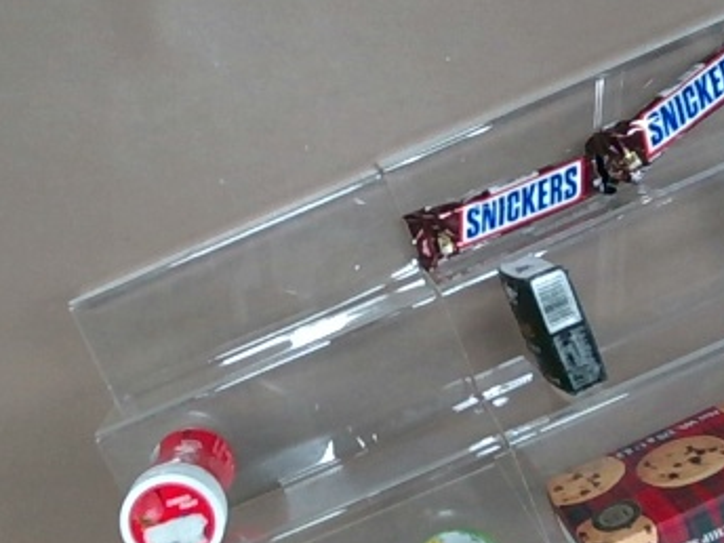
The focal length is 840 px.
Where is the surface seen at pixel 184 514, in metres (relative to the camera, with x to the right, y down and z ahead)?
(-0.083, 0.114, 0.388)

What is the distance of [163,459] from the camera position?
1.455ft

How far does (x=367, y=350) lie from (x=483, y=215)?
14.2 centimetres

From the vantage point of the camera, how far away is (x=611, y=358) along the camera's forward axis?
601 millimetres

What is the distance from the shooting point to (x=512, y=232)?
54.0 cm

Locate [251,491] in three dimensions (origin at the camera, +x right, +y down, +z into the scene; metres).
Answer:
(-0.080, 0.159, 0.597)

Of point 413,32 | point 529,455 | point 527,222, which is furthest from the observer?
point 413,32

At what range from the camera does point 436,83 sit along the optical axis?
57.5cm

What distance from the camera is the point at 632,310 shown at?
602 mm

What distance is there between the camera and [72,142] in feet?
1.849

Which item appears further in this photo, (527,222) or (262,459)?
(262,459)

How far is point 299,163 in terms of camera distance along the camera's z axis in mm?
574

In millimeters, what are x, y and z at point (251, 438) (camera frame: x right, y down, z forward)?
(-79, 120, 594)

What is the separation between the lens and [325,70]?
1.866ft

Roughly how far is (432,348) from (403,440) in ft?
0.228

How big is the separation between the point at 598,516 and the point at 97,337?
354mm

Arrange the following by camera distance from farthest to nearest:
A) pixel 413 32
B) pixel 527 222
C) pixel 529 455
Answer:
1. pixel 413 32
2. pixel 527 222
3. pixel 529 455

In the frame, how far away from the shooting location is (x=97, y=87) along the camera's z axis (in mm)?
562

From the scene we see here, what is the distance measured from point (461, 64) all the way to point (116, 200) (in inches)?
9.97

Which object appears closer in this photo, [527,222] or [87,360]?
[527,222]

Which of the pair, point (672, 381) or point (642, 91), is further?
point (642, 91)

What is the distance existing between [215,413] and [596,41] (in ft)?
1.216

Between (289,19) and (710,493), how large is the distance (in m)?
0.388
